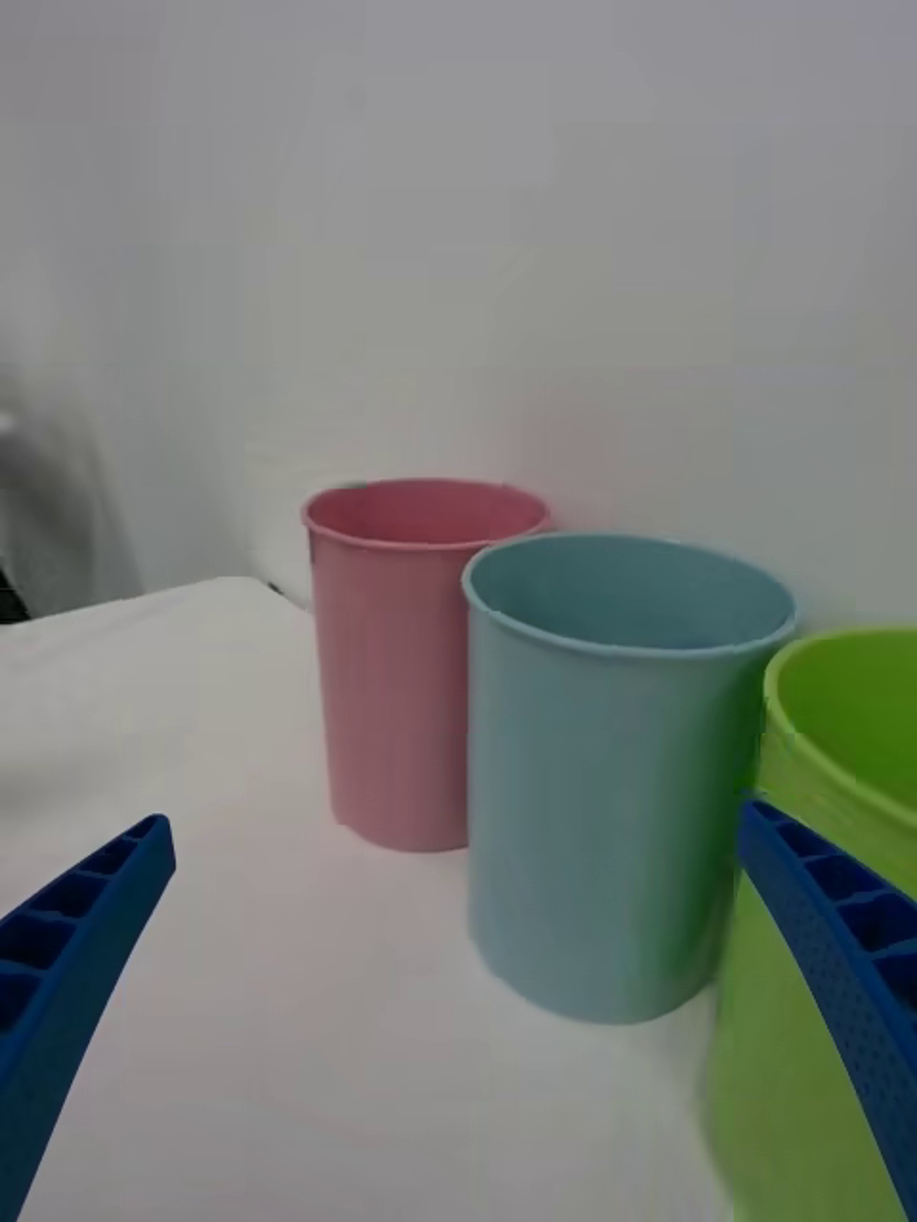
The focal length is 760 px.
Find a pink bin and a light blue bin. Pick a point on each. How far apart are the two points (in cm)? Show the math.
Pink bin: pixel (390, 608), depth ≈ 43.7 cm
Light blue bin: pixel (612, 736), depth ≈ 32.0 cm
Gap across the image ≈ 11.7 cm
Depth gap = 43.7 − 32.0 = 11.7 cm
Distance = √(gap across the image² + depth gap²) = √(11.7² + 11.7²) = 16.5 cm
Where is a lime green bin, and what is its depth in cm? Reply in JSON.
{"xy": [839, 739], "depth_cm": 33.3}
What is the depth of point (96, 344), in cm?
128.7
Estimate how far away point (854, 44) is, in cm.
32.6
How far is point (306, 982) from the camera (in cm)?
41.2
